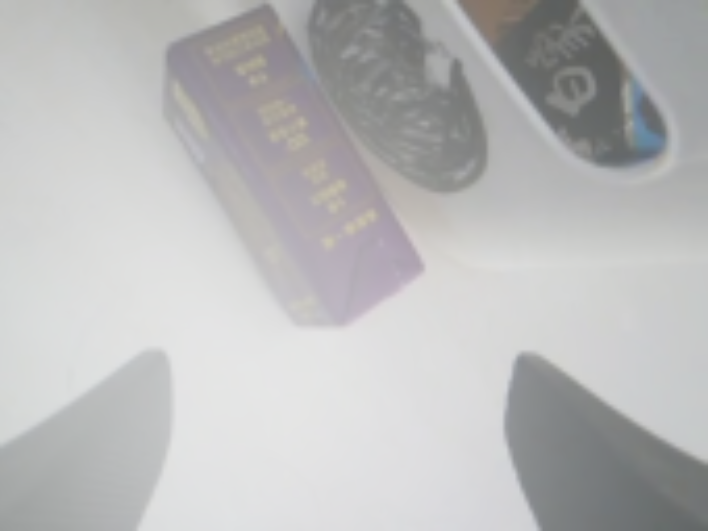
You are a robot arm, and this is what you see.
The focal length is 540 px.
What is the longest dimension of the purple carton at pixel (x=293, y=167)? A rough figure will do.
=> Around 9 cm.
